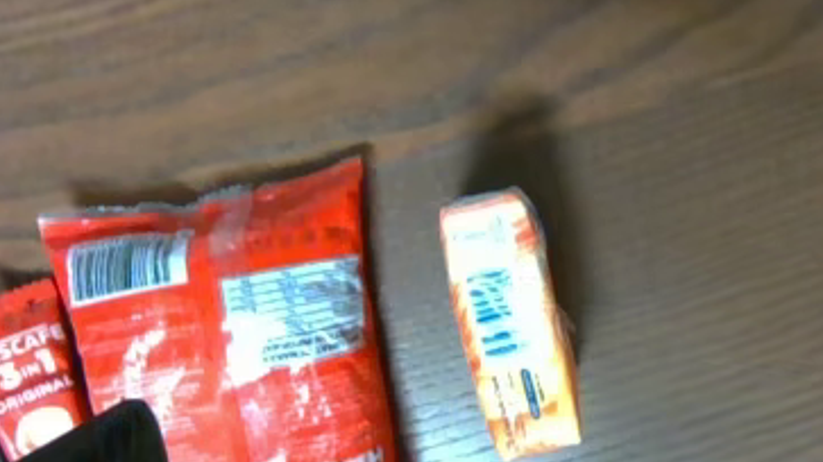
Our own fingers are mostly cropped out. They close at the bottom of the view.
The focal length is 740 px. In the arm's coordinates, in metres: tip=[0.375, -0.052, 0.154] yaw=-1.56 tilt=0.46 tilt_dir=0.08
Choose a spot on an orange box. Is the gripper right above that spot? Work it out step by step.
Orange box: at (504, 302)
Going straight down, the gripper lands at: (530, 318)
Offset right in the picture ≈ -0.007 m
Offset up in the picture ≈ 0.005 m
Picture right, in the arm's axes = (cos(yaw), sin(yaw)) = (cos(-1.56), sin(-1.56)) = (0.011, -1.000)
Picture up, in the arm's axes = (-sin(yaw), cos(yaw)) = (1.000, 0.011)
Move = offset right × picture right + offset up × picture up = -0.007 × (0.011, -1.000) + 0.005 × (1.000, 0.011) = (0.005, 0.007) m
Target = tip + move = (0.375, -0.052) + (0.005, 0.007) = (0.380, -0.045) m
Distance to move = √(0.005² + 0.007²) = 0.009 m
Lined up (within 0.02 m)? 0.009 < 0.02, so yes
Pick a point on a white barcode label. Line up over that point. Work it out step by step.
White barcode label: at (121, 266)
Going straight down, the gripper lands at: (530, 318)
Offset right in the picture ≈ -0.132 m
Offset up in the picture ≈ 0.011 m
Picture right, in the arm's axes = (cos(yaw), sin(yaw)) = (cos(-1.56), sin(-1.56)) = (0.011, -1.000)
Picture up, in the arm's axes = (-sin(yaw), cos(yaw)) = (1.000, 0.011)
Move = offset right × picture right + offset up × picture up = -0.132 × (0.011, -1.000) + 0.011 × (1.000, 0.011) = (0.010, 0.132) m
Target = tip + move = (0.375, -0.052) + (0.010, 0.132) = (0.385, 0.080) m
Distance to move = √(0.010² + 0.132²) = 0.132 m
Lined up before the move (within 0.02 m)? 0.132 ≥ 0.02, so no
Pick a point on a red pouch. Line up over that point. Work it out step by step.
Red pouch: at (5, 331)
Going straight down, the gripper lands at: (530, 318)
Offset right in the picture ≈ -0.174 m
Offset up in the picture ≈ -0.011 m
Picture right, in the arm's axes = (cos(yaw), sin(yaw)) = (cos(-1.56), sin(-1.56)) = (0.011, -1.000)
Picture up, in the arm's axes = (-sin(yaw), cos(yaw)) = (1.000, 0.011)
Move = offset right × picture right + offset up × picture up = -0.174 × (0.011, -1.000) + (-0.011) × (1.000, 0.011) = (-0.013, 0.174) m
Target = tip + move = (0.375, -0.052) + (-0.013, 0.174) = (0.362, 0.122) m
Distance to move = √((-0.013)² + 0.174²) = 0.174 m
Lined up before the move (within 0.02 m)? 0.174 ≥ 0.02, so no
